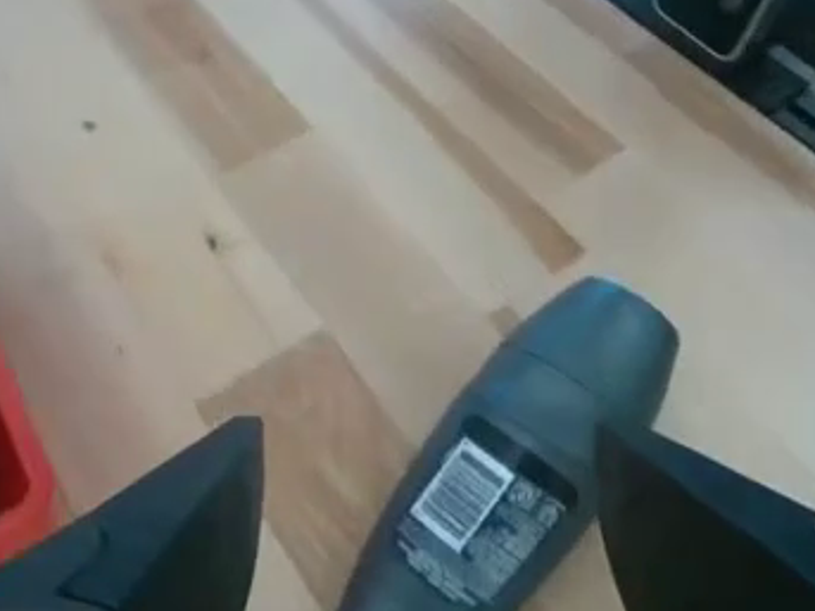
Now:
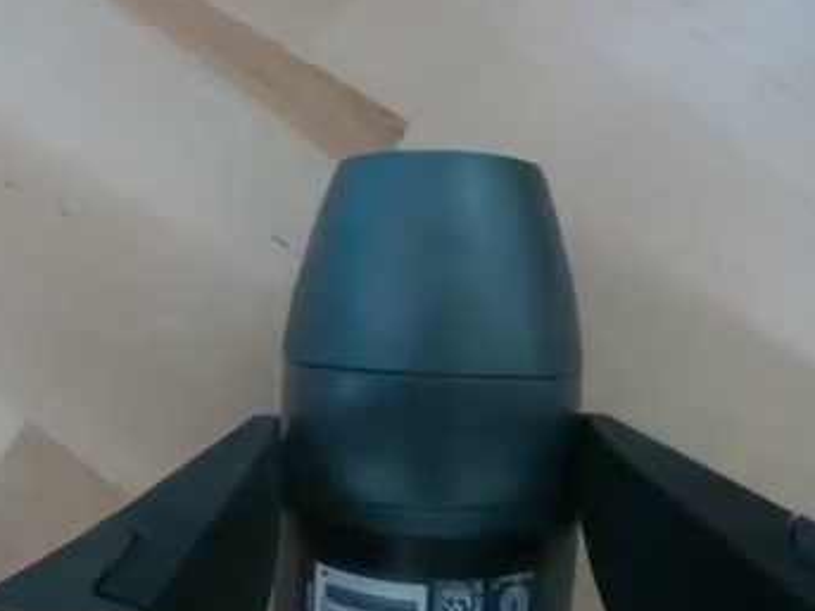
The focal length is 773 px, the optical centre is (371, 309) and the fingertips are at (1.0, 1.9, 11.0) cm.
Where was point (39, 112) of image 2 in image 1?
[383, 185]
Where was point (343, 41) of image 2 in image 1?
[564, 202]
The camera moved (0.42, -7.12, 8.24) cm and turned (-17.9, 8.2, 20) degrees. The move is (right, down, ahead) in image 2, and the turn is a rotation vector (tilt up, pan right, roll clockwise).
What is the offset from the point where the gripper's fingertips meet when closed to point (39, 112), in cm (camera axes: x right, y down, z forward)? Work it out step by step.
Match in image 1: (383, 185)
Lens distortion: small
Without the rotation = (383, 185) rotated by (17.9, -8.2, -20) degrees = (174, -59)
Disparity in y = -59 - 112 = -171 px
Pixels from centre = -59 - 309 = -368 px
Depth = (focal length * move down - pixels from centre * move ahead) / disparity = (773 * (-7.12) - (-368) * 8.24) / (-171) = (-5503.76 - (-3032.32)) / (-171) = -2471.44 / (-171) = 14.5 cm
Right of the camera = (x - centre x) * depth / focal length = (39 - 371) * 14.5 / 773 = -6.2 cm
Down from the camera = (y - centre y) * depth / focal length = (112 - 309) * 14.5 / 773 = -3.7 cm
From the fingertips = (right, down, depth) - fingertips = (-6.2, -3.7, 14.5) - (1.0, 1.9, 11.0) = (-7.2, -5.6, 3.5) cm
Between the fingers? no
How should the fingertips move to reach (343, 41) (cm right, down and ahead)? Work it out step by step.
Match in image 1: (564, 202)
Lens distortion: small
Without the rotation = (564, 202) rotated by (17.9, -8.2, -20) degrees = (369, -102)
Disparity in y = -102 - 41 = -143 px
Pixels from centre = -102 - 309 = -411 px
Depth = (focal length * move down - pixels from centre * move ahead) / disparity = (773 * (-7.12) - (-411) * 8.24) / (-143) = (-5503.76 - (-3386.64)) / (-143) = -2117.12 / (-143) = 14.8 cm
Right of the camera = (x - centre x) * depth / focal length = (343 - 371) * 14.8 / 773 = -0.5 cm
Down from the camera = (y - centre y) * depth / focal length = (41 - 309) * 14.8 / 773 = -5.1 cm
From the fingertips = (right, down, depth) - fingertips = (-0.5, -5.1, 14.8) - (1.0, 1.9, 11.0) = (-1.5, -7.0, 3.8) cm
Between the fingers? no
